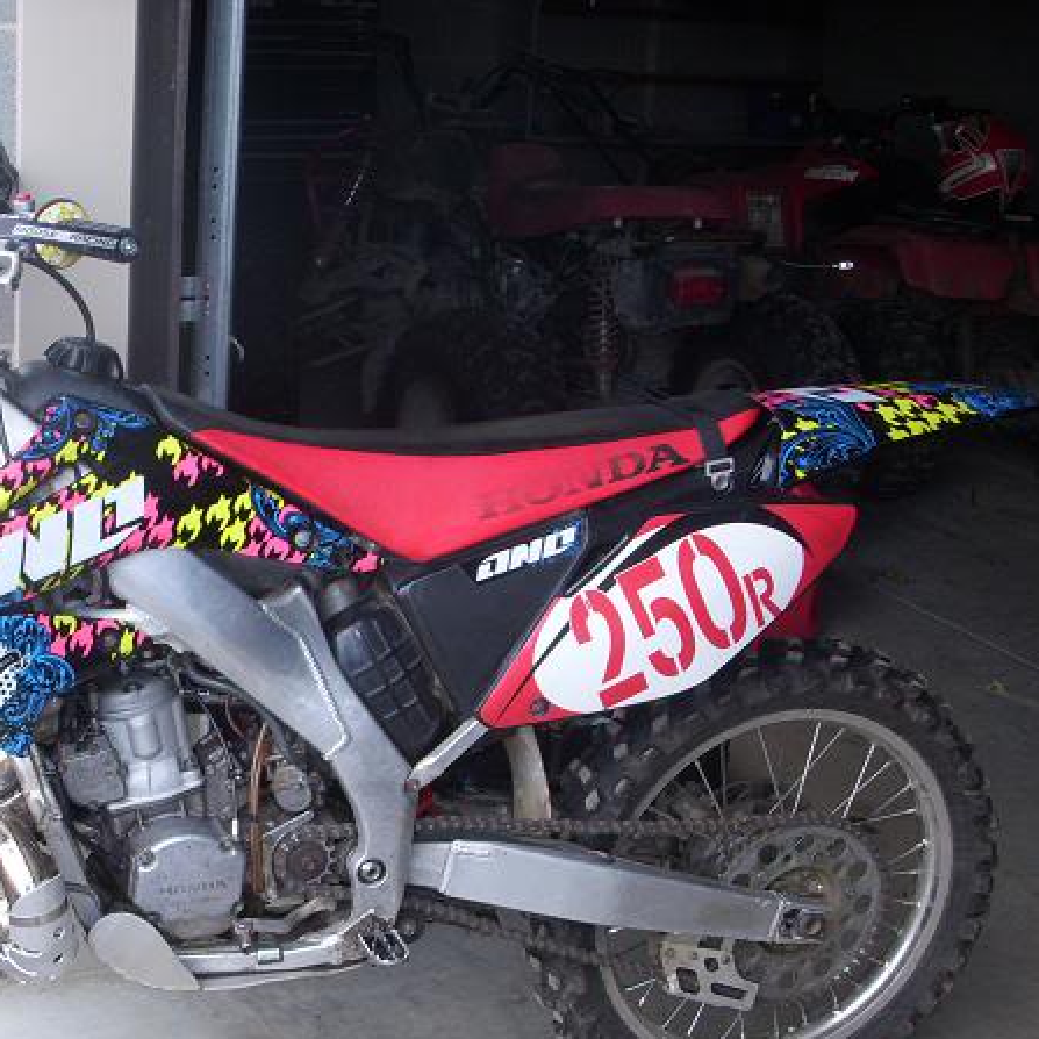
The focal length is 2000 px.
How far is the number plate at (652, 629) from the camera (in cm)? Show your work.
Edges: (538, 691), (805, 552)
Real span: about 35.2 cm
Apparent span = sqrt((805 - 538)^2 + (691 - 552)^2) = 301 px
Distance = focal length * real span / apparent span = 2000 * 35.2 / 301 = 233.9 cm
